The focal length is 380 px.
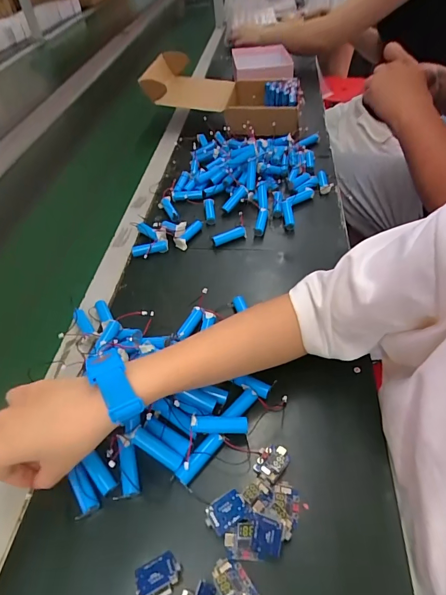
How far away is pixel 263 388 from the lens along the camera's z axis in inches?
14.49

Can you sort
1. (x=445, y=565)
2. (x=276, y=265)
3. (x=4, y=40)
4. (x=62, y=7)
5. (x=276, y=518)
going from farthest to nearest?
(x=62, y=7), (x=4, y=40), (x=276, y=265), (x=276, y=518), (x=445, y=565)

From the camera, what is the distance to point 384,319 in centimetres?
30.7

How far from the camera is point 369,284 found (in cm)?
29.9

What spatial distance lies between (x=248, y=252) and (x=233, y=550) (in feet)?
1.15

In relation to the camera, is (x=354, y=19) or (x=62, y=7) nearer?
(x=354, y=19)

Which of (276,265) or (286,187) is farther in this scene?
(286,187)

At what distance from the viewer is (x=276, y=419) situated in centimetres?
36.6

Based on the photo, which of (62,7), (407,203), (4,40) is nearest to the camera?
(407,203)

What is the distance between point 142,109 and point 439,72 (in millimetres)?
554

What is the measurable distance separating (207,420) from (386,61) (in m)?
0.62

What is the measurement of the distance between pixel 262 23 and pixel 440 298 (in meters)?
1.18

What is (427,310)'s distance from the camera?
291 mm

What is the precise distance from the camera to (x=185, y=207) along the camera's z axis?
61.2 cm

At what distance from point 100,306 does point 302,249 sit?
279 mm

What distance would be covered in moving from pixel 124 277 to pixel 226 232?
0.15 meters

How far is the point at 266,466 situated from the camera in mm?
324

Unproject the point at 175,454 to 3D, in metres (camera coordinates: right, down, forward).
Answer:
(-0.042, 0.138, 0.331)

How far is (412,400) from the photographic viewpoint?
26.9 cm

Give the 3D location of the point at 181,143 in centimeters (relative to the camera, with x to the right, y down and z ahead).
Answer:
(-8.0, -29.3, 71.5)

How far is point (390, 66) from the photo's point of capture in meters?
0.60

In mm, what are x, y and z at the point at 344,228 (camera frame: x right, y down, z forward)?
(178, -101, 549)

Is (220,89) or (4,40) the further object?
(4,40)
